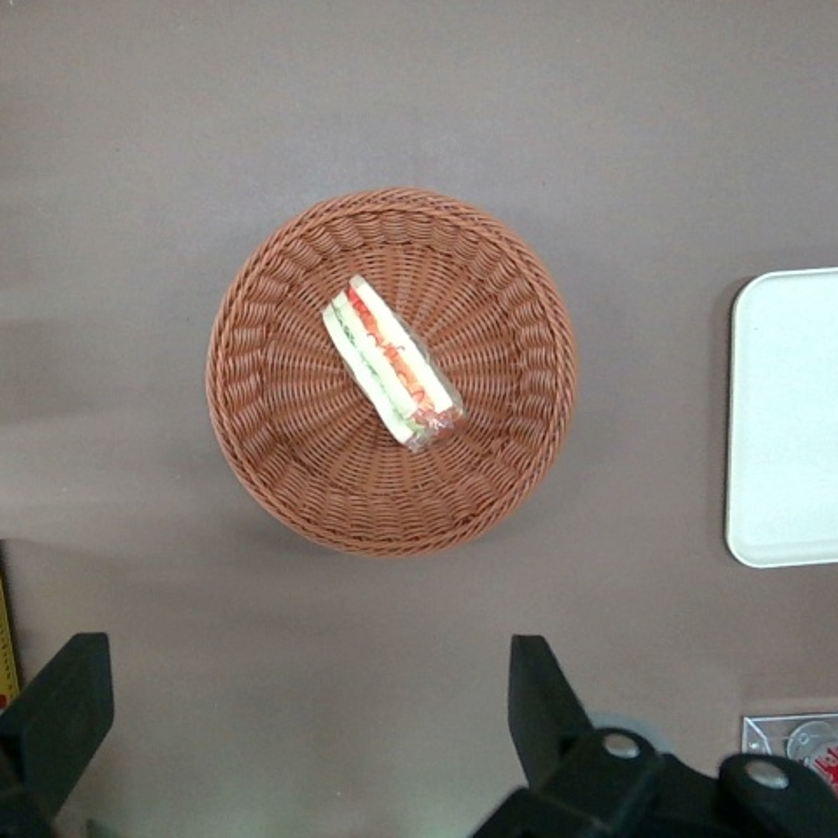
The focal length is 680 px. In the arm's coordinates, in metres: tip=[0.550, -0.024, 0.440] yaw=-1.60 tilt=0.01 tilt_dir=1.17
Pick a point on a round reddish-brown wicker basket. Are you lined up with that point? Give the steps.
Round reddish-brown wicker basket: at (309, 446)
Going straight down, the gripper lands at: (354, 409)
Error right in the image ≈ -0.039 m
Error up in the image ≈ -0.032 m
Image right, in the arm's axes = (cos(yaw), sin(yaw)) = (cos(-1.60), sin(-1.60)) = (-0.029, -1.000)
Image up, in the arm's axes = (-sin(yaw), cos(yaw)) = (1.000, -0.029)
Move = error right * image right + error up * image up = -0.039 * (-0.029, -1.000) + (-0.032) * (1.000, -0.029) = (-0.031, 0.040) m
Goal = tip + move = (0.550, -0.024) + (-0.031, 0.040) = (0.519, 0.016) m
Length of the move = sqrt((-0.031)^2 + 0.040^2) = 0.051 m
Lined up (within 0.02 m)? 0.051 >= 0.02, so no
